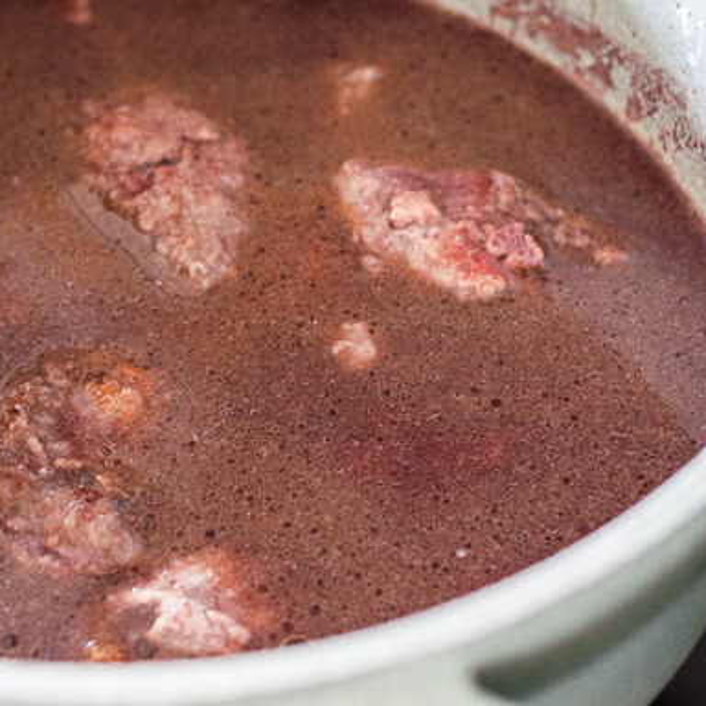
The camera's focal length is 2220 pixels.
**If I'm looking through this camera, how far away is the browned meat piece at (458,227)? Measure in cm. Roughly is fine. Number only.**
41

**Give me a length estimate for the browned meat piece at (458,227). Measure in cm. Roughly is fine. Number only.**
5

